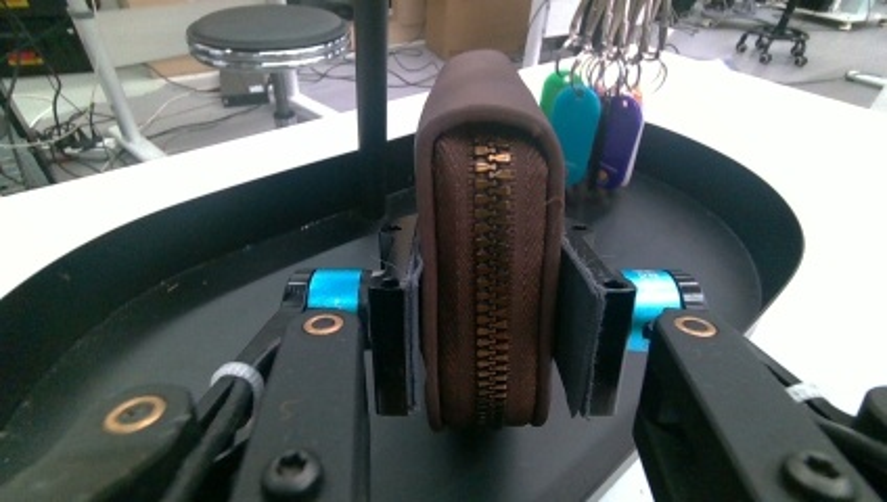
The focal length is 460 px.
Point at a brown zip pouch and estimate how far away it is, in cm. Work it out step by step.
Pixel: (492, 210)
Endpoints: (419, 240), (561, 240)
Apparent size = 561 − 419 = 142 px
Physical size ≈ 2.6 cm
Distance = focal length × physical size / apparent size = 460 × 2.6 / 142 = 8.4 cm
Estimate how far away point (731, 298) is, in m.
0.183
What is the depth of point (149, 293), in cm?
16.3
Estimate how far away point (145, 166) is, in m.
0.263
